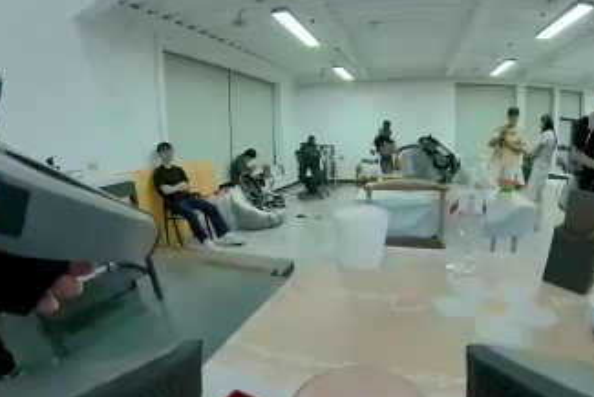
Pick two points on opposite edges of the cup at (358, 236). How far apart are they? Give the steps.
Actual span ≈ 8.9 cm
Opposite edges: (337, 236), (384, 236)
Span in pixels = 384 − 337 = 47 px
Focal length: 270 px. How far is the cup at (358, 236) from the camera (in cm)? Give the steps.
Distance from the camera = focal length × actual span / span in pixels = 270 × 8.9 / 47 = 51.1 cm
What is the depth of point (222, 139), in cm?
411.0
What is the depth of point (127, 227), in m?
0.103
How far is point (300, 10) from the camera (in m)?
2.858
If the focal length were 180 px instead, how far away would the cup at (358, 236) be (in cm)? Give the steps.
Distance from the camera = focal length × actual span / span in pixels = 180 × 8.9 / 47 = 34.1 cm
